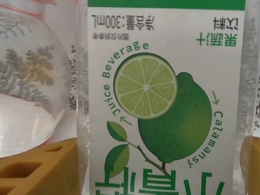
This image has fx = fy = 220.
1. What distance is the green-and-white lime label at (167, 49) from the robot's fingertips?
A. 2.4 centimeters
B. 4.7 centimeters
B.
